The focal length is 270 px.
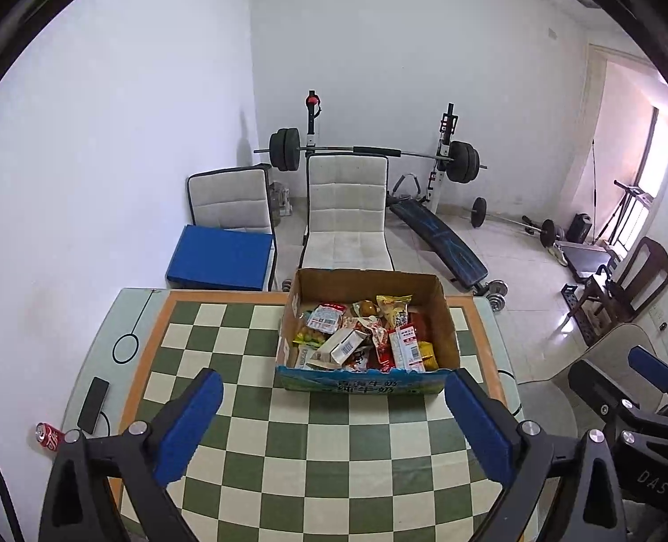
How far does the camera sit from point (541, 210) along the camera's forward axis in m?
2.203

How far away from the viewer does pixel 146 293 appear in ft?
2.066

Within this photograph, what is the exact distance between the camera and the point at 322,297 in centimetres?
62.7

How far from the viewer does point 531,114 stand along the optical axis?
1639mm

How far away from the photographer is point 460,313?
23.87 inches

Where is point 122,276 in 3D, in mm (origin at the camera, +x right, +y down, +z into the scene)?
(-620, 8, 628)

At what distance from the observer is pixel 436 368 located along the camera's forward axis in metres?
0.467

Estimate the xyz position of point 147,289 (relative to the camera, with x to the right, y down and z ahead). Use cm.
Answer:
(-52.4, 4.6, 64.1)

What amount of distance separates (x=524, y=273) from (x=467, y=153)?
3.372 ft

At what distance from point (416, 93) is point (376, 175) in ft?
3.719

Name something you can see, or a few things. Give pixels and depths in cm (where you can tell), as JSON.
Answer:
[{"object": "open cardboard box", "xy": [366, 282], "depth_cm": 59.3}, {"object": "red soda can", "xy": [48, 437]}, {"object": "white carton", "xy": [344, 344], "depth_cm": 47.8}, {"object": "green-and-cream checkered table", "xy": [313, 437], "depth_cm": 40.0}, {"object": "black phone", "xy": [93, 404]}]

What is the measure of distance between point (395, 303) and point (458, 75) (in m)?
2.047

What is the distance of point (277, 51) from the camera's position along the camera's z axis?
4.845 ft

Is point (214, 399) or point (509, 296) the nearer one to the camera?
point (214, 399)

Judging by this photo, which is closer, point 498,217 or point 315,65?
point 315,65

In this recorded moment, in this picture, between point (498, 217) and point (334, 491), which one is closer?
point (334, 491)

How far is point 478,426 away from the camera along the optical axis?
2.96 inches

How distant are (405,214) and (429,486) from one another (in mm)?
1894
